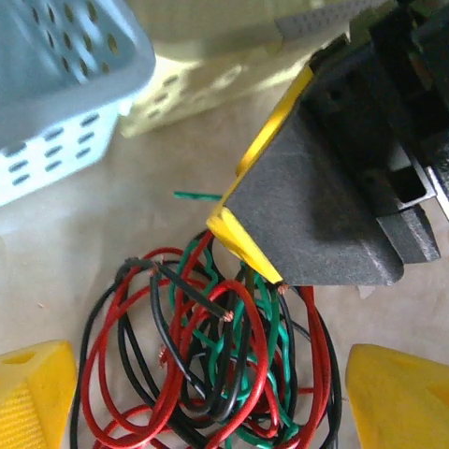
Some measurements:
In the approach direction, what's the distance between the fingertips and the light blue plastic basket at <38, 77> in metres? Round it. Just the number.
0.14
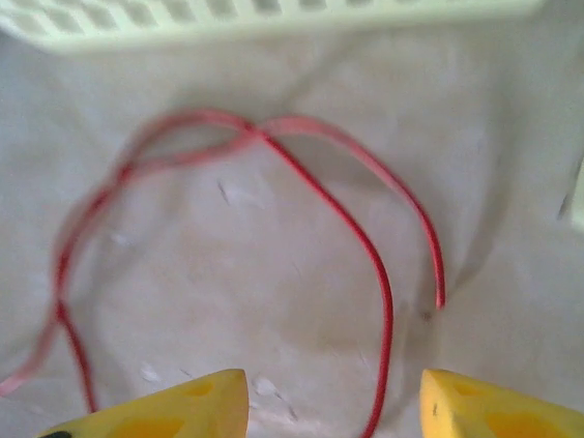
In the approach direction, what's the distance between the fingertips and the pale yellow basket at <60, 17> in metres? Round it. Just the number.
0.08
